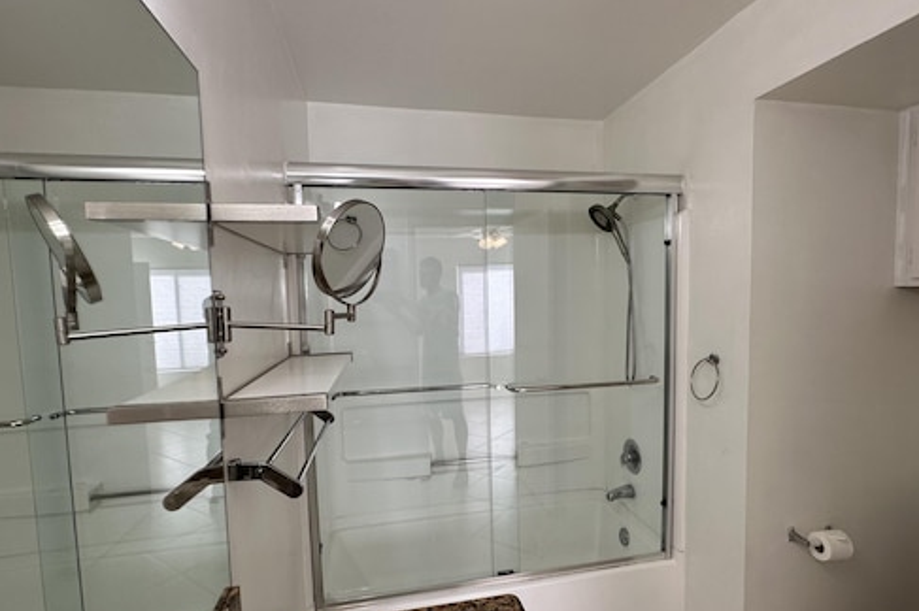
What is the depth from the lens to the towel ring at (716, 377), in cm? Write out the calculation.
Opposite edges: (706, 354), (705, 403)
True span across the view ≈ 18.9 cm
Apparent span = √((706 - 705)² + (403 - 354)²) = 49 px
Focal length ≈ 470 px
Distance = focal length × true span / apparent span = 470 × 18.9 / 49 = 181.3 cm
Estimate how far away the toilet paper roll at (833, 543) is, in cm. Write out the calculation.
Opposite edges: (807, 545), (854, 545)
True span across the view ≈ 15.8 cm
Apparent span = 854 - 807 = 47 px
Distance = focal length × true span / apparent span = 470 × 15.8 / 47 = 158.0 cm
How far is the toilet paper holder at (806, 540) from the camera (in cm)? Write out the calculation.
Opposite edges: (787, 531), (823, 549)
True span across the view ≈ 14.4 cm
Apparent span = √((823 - 787)² + (549 - 531)²) = 40 px
Distance = focal length × true span / apparent span = 470 × 14.4 / 40 = 169.2 cm
